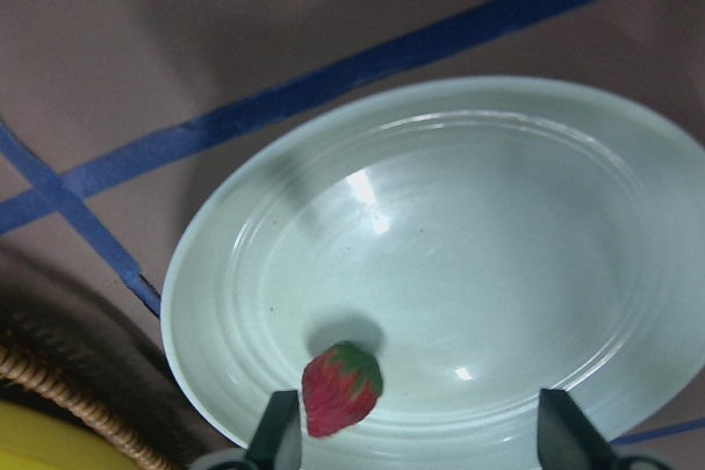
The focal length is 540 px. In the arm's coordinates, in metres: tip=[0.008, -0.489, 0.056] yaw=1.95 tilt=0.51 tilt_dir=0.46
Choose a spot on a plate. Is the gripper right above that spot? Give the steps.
Plate: at (515, 237)
Where the gripper would land: (407, 289)
Gap right in the picture ≈ 0.037 m
Gap up in the picture ≈ 0.022 m
Picture right, in the arm's axes = (cos(yaw), sin(yaw)) = (cos(1.95), sin(1.95)) = (-0.370, 0.929)
Picture up, in the arm's axes = (-sin(yaw), cos(yaw)) = (-0.929, -0.370)
Move = gap right · picture right + gap up · picture up = 0.037 · (-0.370, 0.929) + 0.022 · (-0.929, -0.370) = (-0.034, 0.026) m
Goal = tip + move = (0.008, -0.489) + (-0.034, 0.026) = (-0.026, -0.463) m
Length of the move = √((-0.034)² + 0.026²) = 0.043 m
Lined up (within 0.02 m)? 0.043 ≥ 0.02, so no
